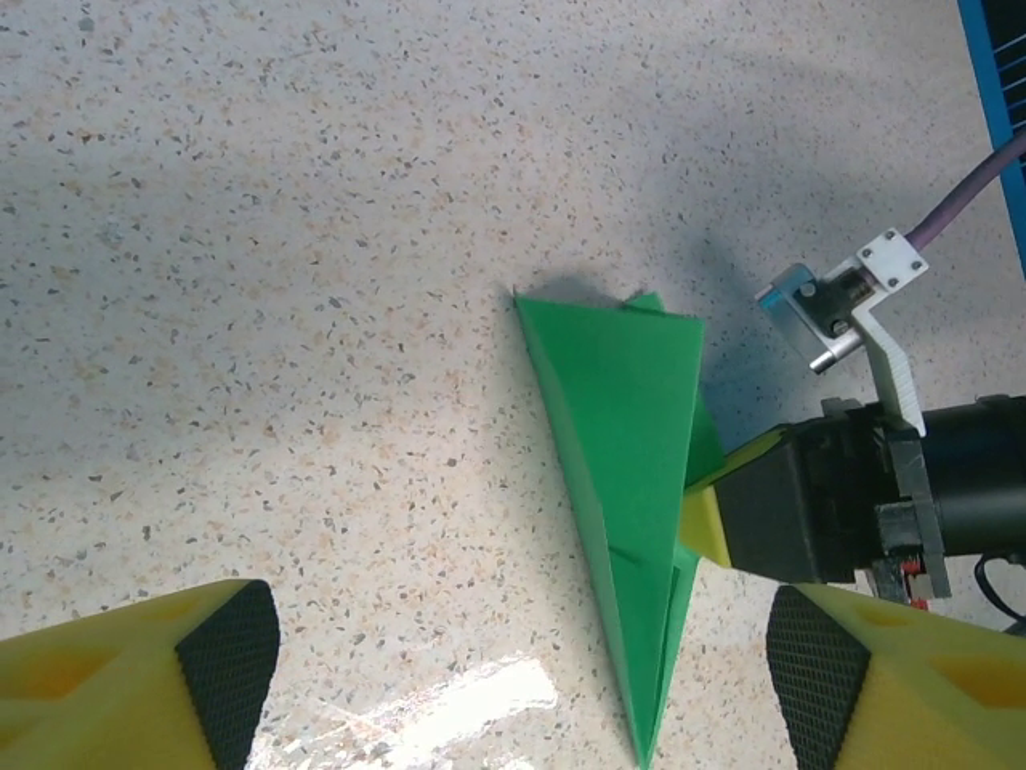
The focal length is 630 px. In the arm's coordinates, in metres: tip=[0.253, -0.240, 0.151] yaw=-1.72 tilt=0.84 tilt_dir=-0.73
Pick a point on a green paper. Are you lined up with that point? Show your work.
Green paper: pixel (618, 368)
Going straight down, the gripper lands at: (309, 554)
Error right in the picture ≈ 0.102 m
Error up in the picture ≈ 0.068 m
Picture right, in the arm's axes = (cos(yaw), sin(yaw)) = (cos(-1.72), sin(-1.72)) = (-0.149, -0.989)
Picture up, in the arm's axes = (-sin(yaw), cos(yaw)) = (0.989, -0.149)
Move = error right · picture right + error up · picture up = 0.102 · (-0.149, -0.989) + 0.068 · (0.989, -0.149) = (0.052, -0.111) m
Goal = tip + move = (0.253, -0.240) + (0.052, -0.111) = (0.305, -0.351) m
Length of the move = √(0.052² + (-0.111)²) = 0.123 m
Lined up (within 0.02 m)? 0.123 ≥ 0.02, so no
